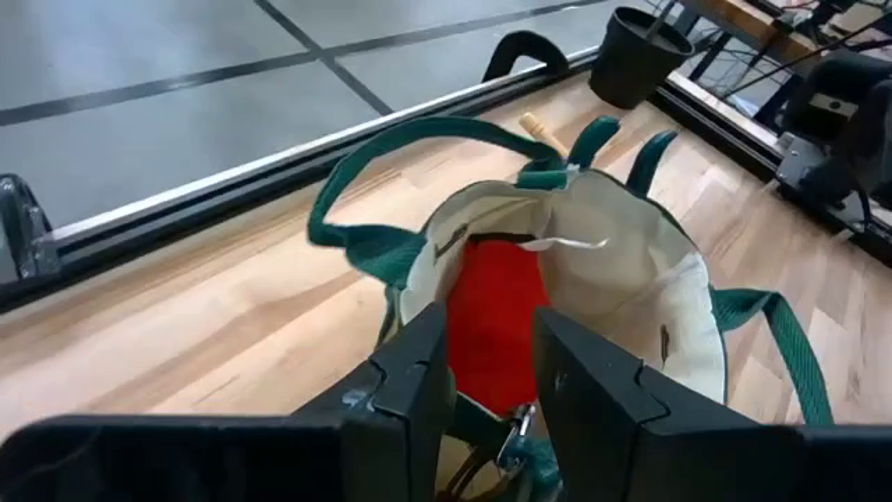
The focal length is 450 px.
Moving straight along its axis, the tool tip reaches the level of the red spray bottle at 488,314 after 111 millimetres.
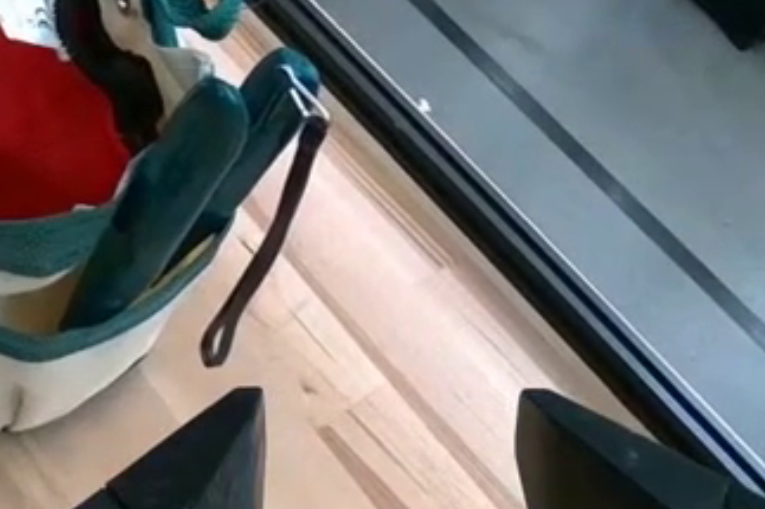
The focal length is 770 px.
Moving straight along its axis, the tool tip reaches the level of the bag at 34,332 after 88 millimetres.
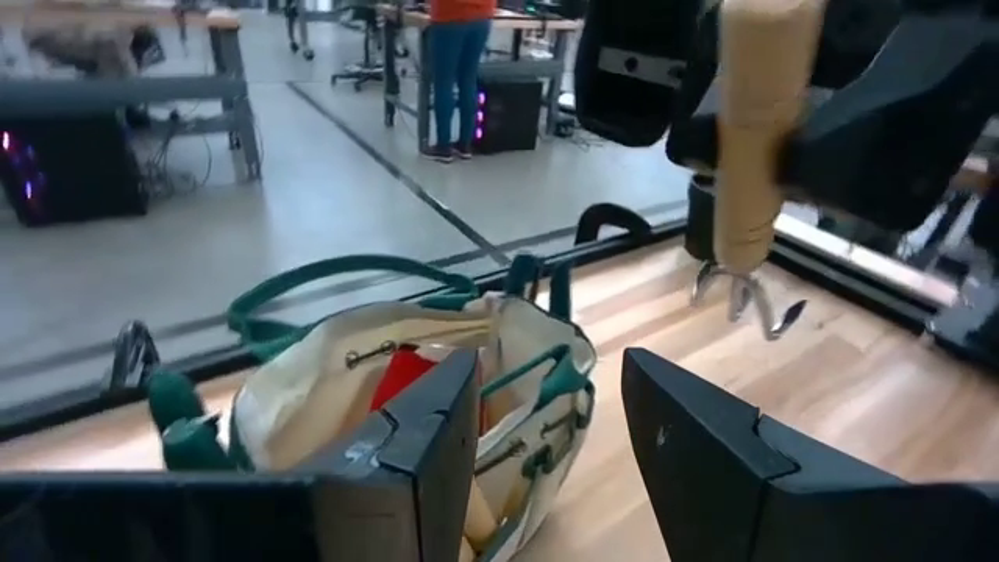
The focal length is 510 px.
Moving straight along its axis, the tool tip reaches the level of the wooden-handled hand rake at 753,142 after 18 millimetres.
